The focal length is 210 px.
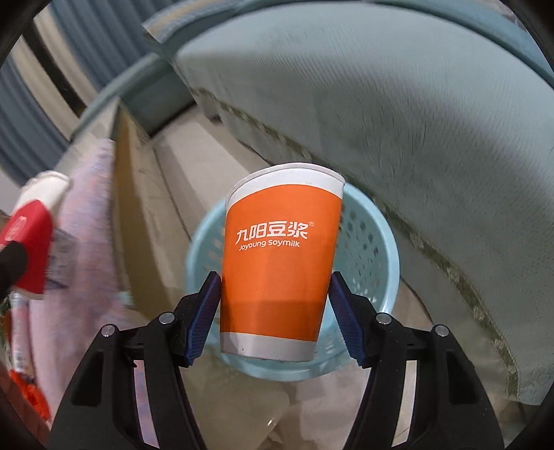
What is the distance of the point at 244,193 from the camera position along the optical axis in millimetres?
136

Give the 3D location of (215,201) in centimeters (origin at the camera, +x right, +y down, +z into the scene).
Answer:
(-20.0, -7.6, 67.5)

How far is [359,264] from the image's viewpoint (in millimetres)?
319

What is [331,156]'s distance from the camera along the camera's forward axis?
326mm

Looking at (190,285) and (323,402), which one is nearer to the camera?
(190,285)

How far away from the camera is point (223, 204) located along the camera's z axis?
12.16 inches

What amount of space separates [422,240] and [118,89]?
136.1cm

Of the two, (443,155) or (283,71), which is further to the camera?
(283,71)

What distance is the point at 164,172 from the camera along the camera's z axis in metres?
0.843

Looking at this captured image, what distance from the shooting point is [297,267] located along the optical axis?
4.22 inches

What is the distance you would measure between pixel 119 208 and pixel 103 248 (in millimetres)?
100

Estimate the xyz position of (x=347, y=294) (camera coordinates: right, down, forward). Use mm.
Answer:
(35, 34, 97)

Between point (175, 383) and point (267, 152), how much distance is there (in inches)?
23.38

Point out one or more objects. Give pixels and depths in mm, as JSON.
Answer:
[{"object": "pale blue basket", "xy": [374, 248], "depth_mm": 256}, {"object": "orange cup", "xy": [277, 267], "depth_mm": 107}]

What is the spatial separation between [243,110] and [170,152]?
606mm

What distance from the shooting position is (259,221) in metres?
0.121

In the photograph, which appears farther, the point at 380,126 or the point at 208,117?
the point at 208,117

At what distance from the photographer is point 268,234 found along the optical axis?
0.379 feet
